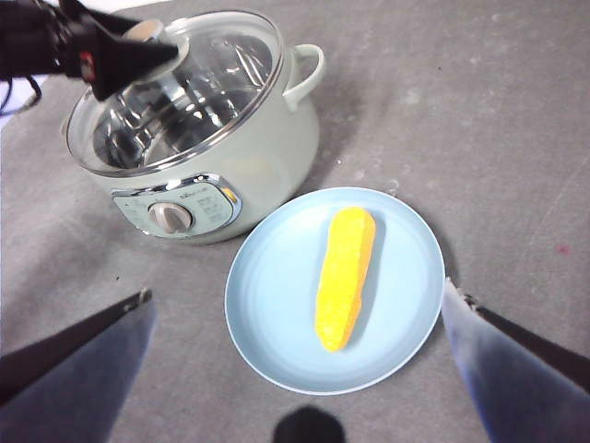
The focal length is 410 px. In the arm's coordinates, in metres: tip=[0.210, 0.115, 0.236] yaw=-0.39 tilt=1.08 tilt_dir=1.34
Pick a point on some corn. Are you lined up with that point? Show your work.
Corn: at (345, 277)
Going straight down, the gripper lands: below the picture
Offset right in the picture ≈ -0.016 m
Offset up in the picture ≈ 0.120 m
Picture right, in the arm's axes = (cos(yaw), sin(yaw)) = (cos(-0.39), sin(-0.39)) = (0.925, -0.380)
Picture up, in the arm's axes = (-sin(yaw), cos(yaw)) = (0.380, 0.925)
Move = offset right × picture right + offset up × picture up = -0.016 × (0.925, -0.380) + 0.120 × (0.380, 0.925) = (0.031, 0.117) m
New position = tip + move = (0.210, 0.115) + (0.031, 0.117) = (0.241, 0.232) m
Length of the move = √(0.031² + 0.117²) = 0.121 m
Lined up (within 0.02 m)? 0.121 ≥ 0.02, so no
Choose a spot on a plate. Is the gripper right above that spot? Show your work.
Plate: at (268, 324)
Going straight down, the gripper lands: below the picture
Offset right in the picture ≈ -0.096 m
Offset up in the picture ≈ 0.103 m
Picture right, in the arm's axes = (cos(yaw), sin(yaw)) = (cos(-0.39), sin(-0.39)) = (0.925, -0.380)
Picture up, in the arm's axes = (-sin(yaw), cos(yaw)) = (0.380, 0.925)
Move = offset right × picture right + offset up × picture up = -0.096 × (0.925, -0.380) + 0.103 × (0.380, 0.925) = (-0.050, 0.132) m
New position = tip + move = (0.210, 0.115) + (-0.050, 0.132) = (0.160, 0.247) m
Length of the move = √((-0.050)² + 0.132²) = 0.141 m
Lined up (within 0.02 m)? 0.141 ≥ 0.02, so no
